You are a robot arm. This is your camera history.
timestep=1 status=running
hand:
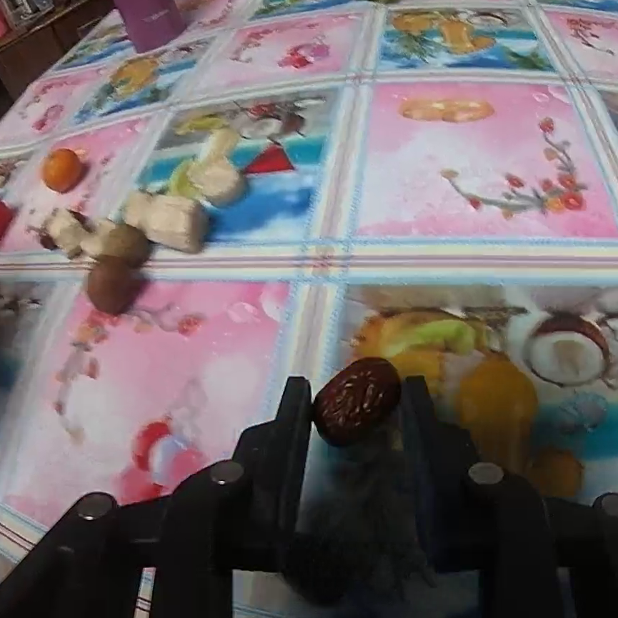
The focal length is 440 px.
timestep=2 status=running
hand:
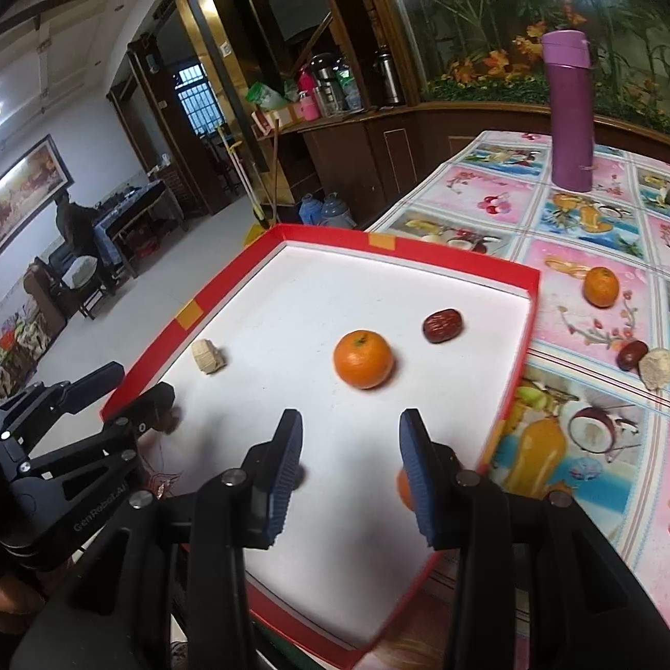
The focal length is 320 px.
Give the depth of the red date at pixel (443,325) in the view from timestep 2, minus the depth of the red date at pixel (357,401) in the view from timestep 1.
79 millimeters.
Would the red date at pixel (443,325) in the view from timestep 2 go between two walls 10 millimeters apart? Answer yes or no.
No.
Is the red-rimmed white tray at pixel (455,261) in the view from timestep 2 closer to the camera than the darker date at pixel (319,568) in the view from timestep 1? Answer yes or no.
No.
